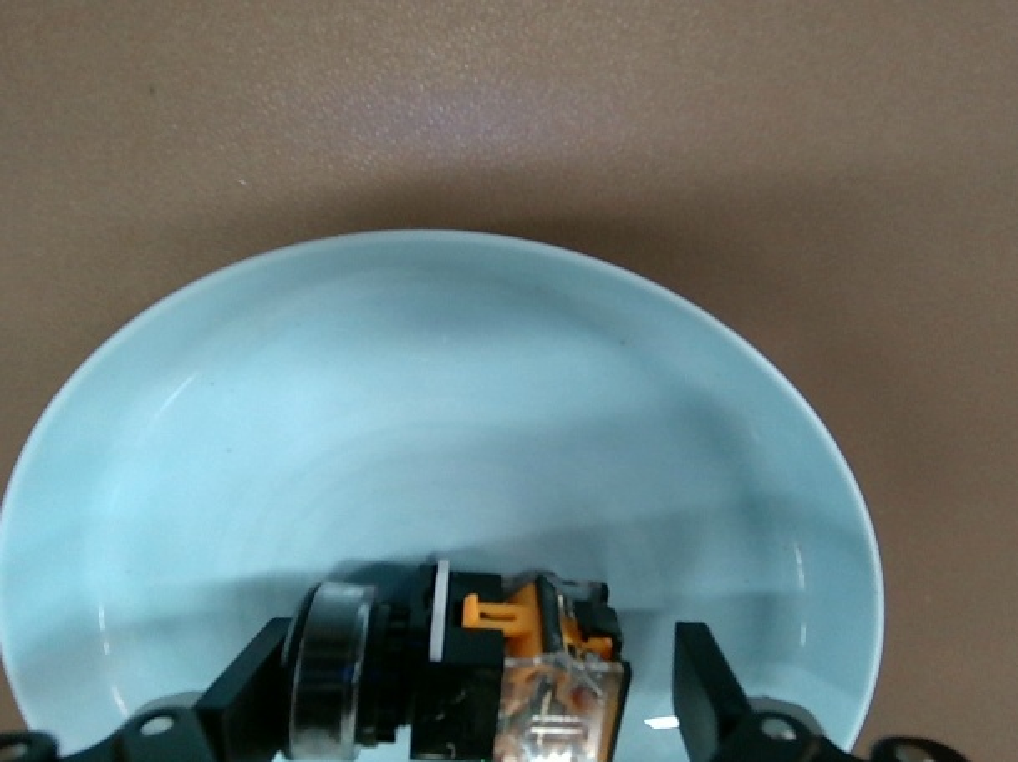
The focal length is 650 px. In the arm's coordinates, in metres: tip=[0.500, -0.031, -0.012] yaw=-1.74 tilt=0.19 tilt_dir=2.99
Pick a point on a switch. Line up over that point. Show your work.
Switch: at (460, 685)
Spot straight below the gripper: (496, 639)
Error right in the picture ≈ -0.004 m
Error up in the picture ≈ 0.018 m, after correcting for the viewing angle (in raw pixels, the point is below the landing spot)
Picture right, in the arm's axes = (cos(yaw), sin(yaw)) = (cos(-1.74), sin(-1.74)) = (-0.168, -0.986)
Picture up, in the arm's axes = (-sin(yaw), cos(yaw)) = (0.986, -0.168)
Move = error right × picture right + error up × picture up = -0.004 × (-0.168, -0.986) + 0.018 × (0.986, -0.168) = (0.018, 0.001) m
Target = tip + move = (0.500, -0.031) + (0.018, 0.001) = (0.518, -0.030) m
Distance to move = √(0.018² + 0.001²) = 0.018 m
Lined up already (within 0.02 m)? 0.018 < 0.02, so yes
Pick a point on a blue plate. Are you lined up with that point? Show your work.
Blue plate: at (443, 420)
Spot straight below the gripper: (496, 639)
Error right in the picture ≈ -0.009 m
Error up in the picture ≈ 0.062 m
Picture right, in the arm's axes = (cos(yaw), sin(yaw)) = (cos(-1.74), sin(-1.74)) = (-0.168, -0.986)
Picture up, in the arm's axes = (-sin(yaw), cos(yaw)) = (0.986, -0.168)
Move = error right × picture right + error up × picture up = -0.009 × (-0.168, -0.986) + 0.062 × (0.986, -0.168) = (0.063, -0.002) m
Target = tip + move = (0.500, -0.031) + (0.063, -0.002) = (0.563, -0.033) m
Distance to move = √(0.063² + (-0.002)²) = 0.063 m
Lined up (within 0.02 m)? 0.063 ≥ 0.02, so no
